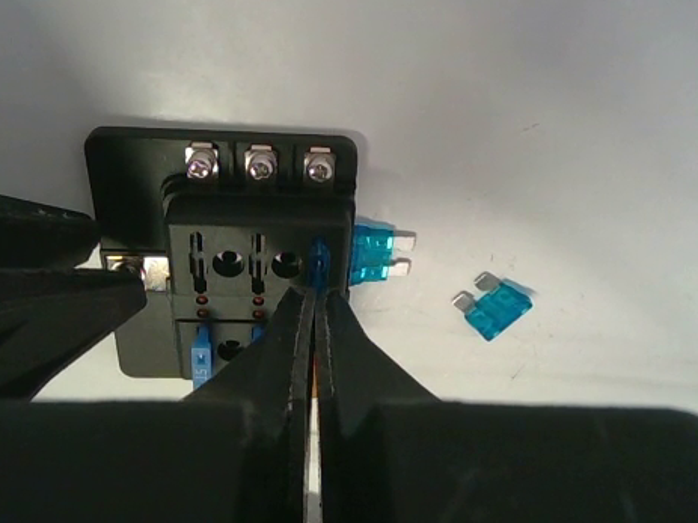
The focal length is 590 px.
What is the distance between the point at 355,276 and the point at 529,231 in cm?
5.3

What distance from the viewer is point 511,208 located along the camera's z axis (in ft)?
0.56

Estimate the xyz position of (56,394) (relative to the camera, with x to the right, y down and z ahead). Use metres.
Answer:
(-0.102, 0.046, 0.205)

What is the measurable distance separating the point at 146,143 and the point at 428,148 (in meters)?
0.07

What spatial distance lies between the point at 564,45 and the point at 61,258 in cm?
14.0

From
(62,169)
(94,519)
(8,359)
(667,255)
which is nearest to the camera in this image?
(94,519)

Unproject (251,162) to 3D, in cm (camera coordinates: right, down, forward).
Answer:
(-2.5, -2.6, 15.0)

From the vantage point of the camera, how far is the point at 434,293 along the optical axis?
0.612ft

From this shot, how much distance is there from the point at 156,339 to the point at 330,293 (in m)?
0.08

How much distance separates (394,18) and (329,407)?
9.8 centimetres

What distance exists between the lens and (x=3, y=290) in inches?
4.53

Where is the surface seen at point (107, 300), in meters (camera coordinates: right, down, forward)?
(-0.058, 0.009, 0.141)

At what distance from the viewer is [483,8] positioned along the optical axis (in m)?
0.14

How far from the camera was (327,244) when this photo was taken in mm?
150

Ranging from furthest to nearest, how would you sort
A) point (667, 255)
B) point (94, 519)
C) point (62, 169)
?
1. point (667, 255)
2. point (62, 169)
3. point (94, 519)

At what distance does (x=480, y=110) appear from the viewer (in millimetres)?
152

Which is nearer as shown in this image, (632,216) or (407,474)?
(407,474)

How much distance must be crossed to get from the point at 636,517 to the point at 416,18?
12.7 cm

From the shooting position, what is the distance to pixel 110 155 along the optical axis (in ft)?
0.49

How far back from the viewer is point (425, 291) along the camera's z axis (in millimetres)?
186

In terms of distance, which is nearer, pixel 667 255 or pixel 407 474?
pixel 407 474

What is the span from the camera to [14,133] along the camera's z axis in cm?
14.8

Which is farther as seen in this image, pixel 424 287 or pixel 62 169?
pixel 424 287
